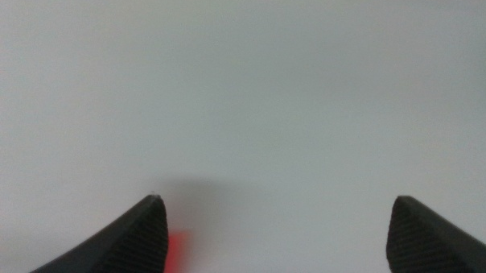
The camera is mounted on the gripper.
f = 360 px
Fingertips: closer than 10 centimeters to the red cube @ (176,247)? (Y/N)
N.
